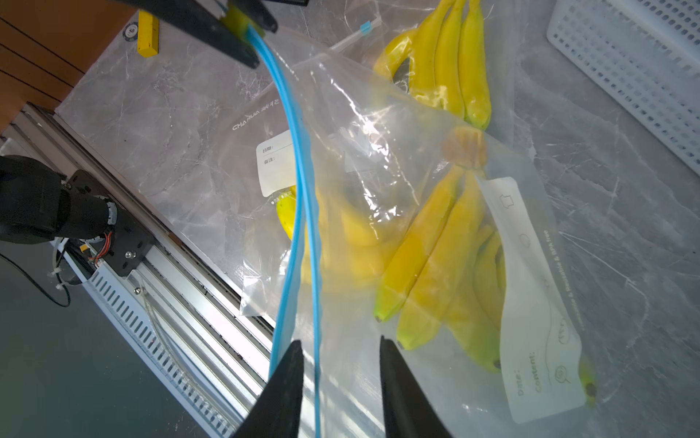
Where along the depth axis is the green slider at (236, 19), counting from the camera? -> Approx. 8.2cm.
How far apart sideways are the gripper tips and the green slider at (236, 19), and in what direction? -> 3.6cm to the left.
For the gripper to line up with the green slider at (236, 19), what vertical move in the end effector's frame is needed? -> 10.6cm up.
